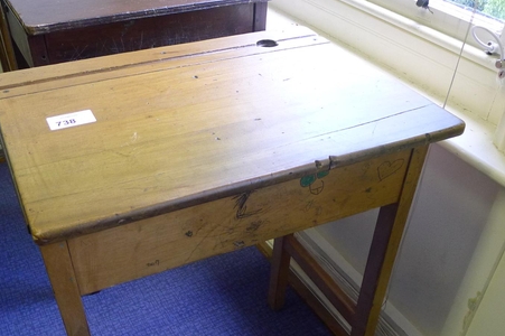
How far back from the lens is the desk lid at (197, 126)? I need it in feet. 4.1ft.
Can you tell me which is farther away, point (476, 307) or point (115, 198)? Point (476, 307).
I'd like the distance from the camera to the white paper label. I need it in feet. 4.1ft.
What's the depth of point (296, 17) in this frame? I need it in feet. 6.5ft.
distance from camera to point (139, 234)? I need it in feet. 3.8ft.
